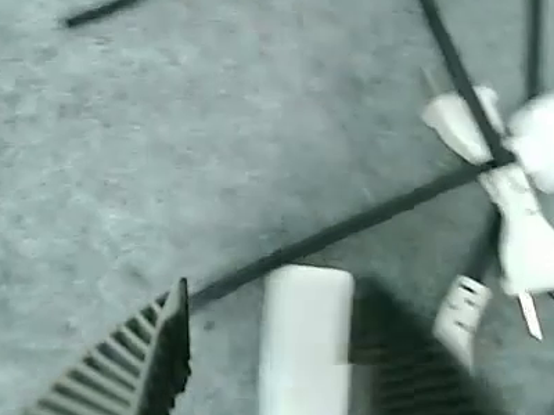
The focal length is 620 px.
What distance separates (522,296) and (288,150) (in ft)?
0.297

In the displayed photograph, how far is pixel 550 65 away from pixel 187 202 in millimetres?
140

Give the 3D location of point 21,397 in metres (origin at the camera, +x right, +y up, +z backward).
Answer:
(-0.077, -0.057, -0.189)

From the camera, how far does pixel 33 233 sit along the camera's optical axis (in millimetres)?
200

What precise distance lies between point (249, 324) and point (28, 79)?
113 millimetres

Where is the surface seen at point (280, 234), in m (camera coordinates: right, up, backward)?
(0.001, -0.009, -0.207)

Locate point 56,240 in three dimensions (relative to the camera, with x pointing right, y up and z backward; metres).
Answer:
(-0.071, -0.011, -0.201)

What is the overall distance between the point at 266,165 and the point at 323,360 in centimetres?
6.6

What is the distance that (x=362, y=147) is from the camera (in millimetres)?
216

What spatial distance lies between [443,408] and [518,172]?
148 millimetres

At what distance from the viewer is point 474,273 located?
20.9cm

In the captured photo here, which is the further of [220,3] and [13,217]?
[220,3]

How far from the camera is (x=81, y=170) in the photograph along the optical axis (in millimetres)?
206

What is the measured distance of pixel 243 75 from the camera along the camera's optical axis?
219 millimetres

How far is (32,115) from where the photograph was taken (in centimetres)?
20.9

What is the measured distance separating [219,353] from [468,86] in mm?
127

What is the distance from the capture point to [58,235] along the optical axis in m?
0.201

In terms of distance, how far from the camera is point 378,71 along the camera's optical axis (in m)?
0.223

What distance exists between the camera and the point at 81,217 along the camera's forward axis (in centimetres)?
20.3
